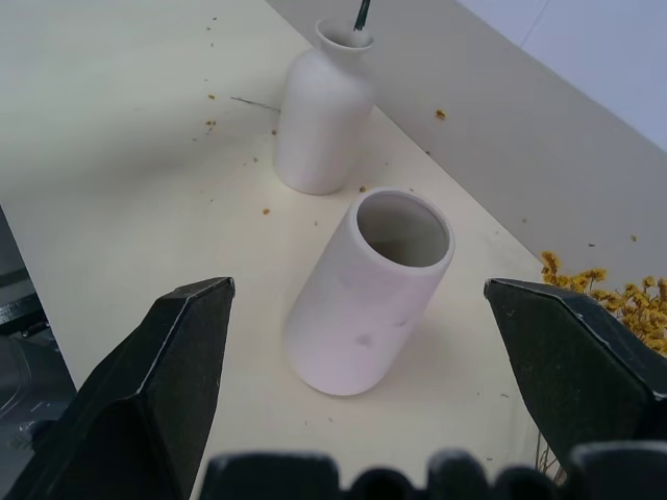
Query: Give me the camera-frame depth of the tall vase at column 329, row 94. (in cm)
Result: 31.4
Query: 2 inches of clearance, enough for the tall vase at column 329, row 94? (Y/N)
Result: N
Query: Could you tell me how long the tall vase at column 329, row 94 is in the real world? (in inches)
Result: 5.8
